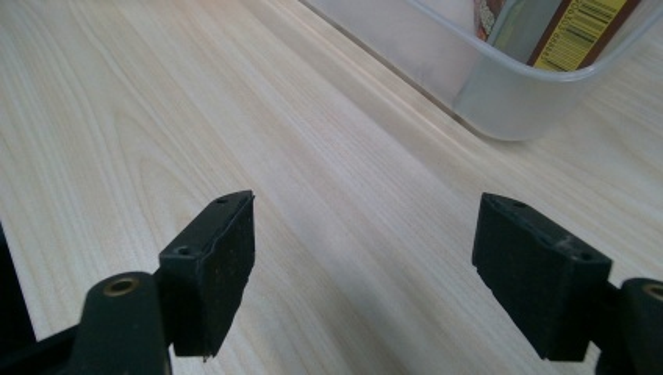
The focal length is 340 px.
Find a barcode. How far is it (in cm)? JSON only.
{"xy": [588, 17], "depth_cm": 12.9}
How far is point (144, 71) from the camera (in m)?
0.207
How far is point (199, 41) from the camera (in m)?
0.216
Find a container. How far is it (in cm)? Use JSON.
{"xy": [510, 97], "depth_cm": 12.9}
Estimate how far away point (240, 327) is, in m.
0.132
